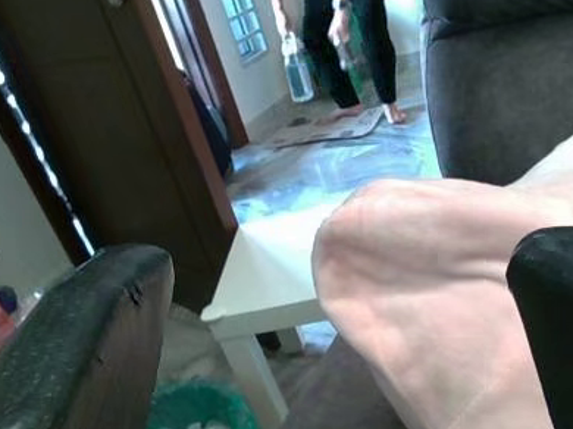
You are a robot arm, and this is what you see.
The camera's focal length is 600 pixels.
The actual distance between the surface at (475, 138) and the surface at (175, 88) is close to 0.692 metres.
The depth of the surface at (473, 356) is 0.258 metres.
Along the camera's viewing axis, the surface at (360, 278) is 0.303 metres out.
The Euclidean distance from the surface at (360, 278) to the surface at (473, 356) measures 0.070 metres.
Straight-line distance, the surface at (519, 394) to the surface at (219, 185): 1.045 metres.
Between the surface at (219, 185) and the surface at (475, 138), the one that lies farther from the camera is the surface at (219, 185).
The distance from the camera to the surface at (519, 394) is 0.242 metres.
